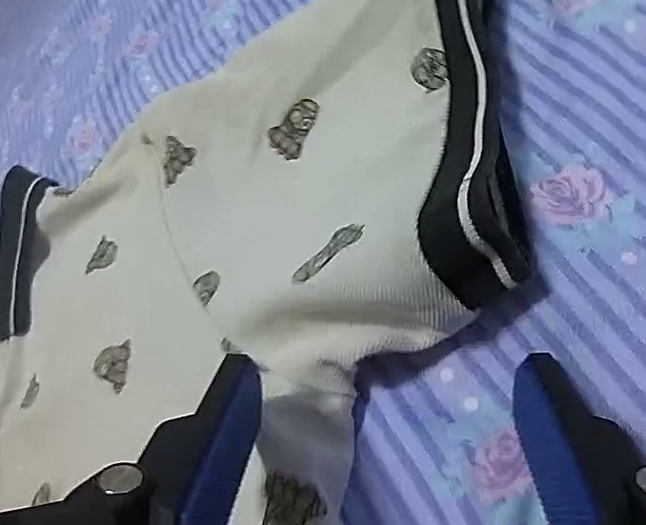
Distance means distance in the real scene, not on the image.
The Euclidean distance from the spot at column 588, row 269 to the spot at column 396, row 21 measures 10 cm.
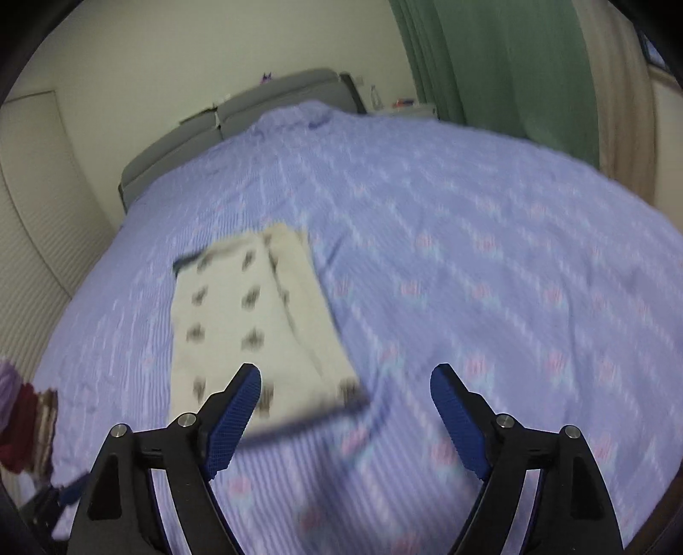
The Euclidean distance from the spot at column 189, row 422 to the spot at column 508, row 228 measures 31 cm.
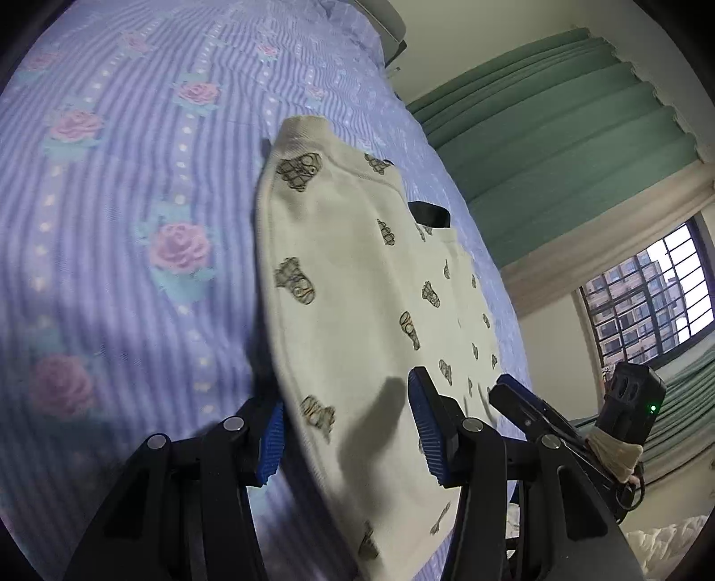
The Euclidean distance from the spot at column 566, row 247 to the spot at column 145, row 195 measures 177 cm.
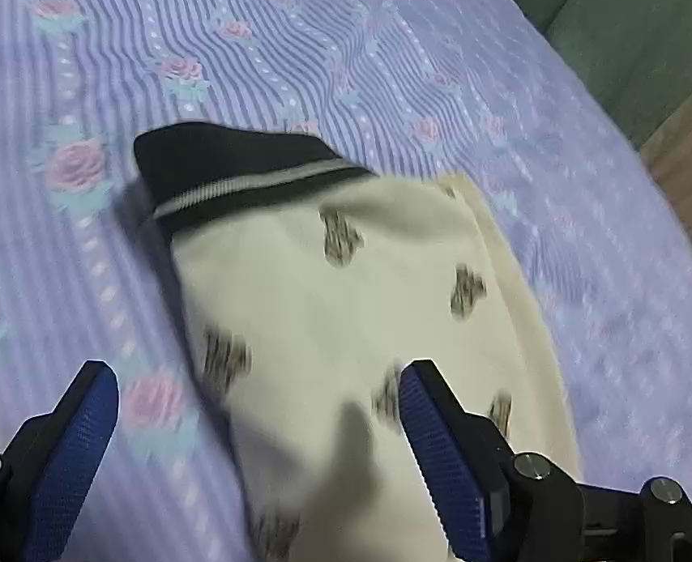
The Euclidean distance from the spot at column 495, row 308 to the spot at column 392, row 74 measures 17 cm.
